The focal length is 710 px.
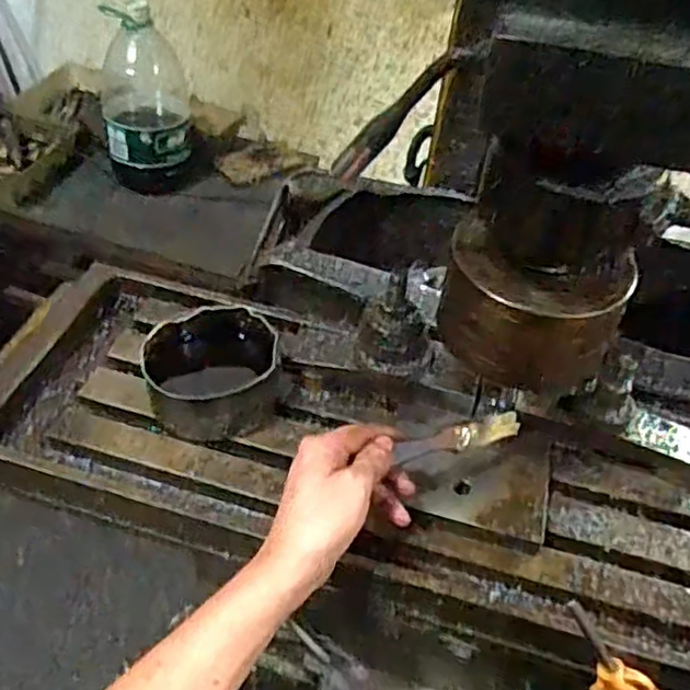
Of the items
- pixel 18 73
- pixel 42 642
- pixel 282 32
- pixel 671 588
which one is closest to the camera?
pixel 671 588

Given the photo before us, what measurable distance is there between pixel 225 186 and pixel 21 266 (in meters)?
0.63

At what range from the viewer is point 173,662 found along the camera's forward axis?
0.37 m

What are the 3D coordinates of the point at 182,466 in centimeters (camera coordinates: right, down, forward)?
(-12.9, 9.6, 56.4)

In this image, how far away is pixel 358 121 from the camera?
69.62 inches

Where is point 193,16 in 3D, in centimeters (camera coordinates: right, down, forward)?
(-37.6, -81.4, 176.4)

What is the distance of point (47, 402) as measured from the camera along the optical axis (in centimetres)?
63.5

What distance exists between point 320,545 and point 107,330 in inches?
15.30

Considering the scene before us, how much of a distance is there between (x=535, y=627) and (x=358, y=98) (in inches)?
57.77

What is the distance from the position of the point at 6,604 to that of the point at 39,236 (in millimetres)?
883

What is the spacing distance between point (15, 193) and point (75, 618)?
87.7 cm

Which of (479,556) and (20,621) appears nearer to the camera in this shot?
(479,556)

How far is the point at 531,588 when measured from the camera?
0.52 metres

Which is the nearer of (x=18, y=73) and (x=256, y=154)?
(x=256, y=154)

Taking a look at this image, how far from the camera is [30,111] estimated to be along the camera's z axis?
175.8 cm

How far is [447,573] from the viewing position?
53.4cm

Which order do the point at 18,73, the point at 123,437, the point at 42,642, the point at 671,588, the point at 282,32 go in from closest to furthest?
the point at 671,588
the point at 123,437
the point at 42,642
the point at 282,32
the point at 18,73

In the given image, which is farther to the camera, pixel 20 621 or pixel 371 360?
pixel 20 621

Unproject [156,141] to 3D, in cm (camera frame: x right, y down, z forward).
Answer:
(-39.5, -42.5, 148.7)

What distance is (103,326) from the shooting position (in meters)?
0.70

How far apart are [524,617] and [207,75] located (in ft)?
5.54

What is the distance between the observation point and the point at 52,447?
0.59 meters

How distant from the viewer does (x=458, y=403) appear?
59.0cm
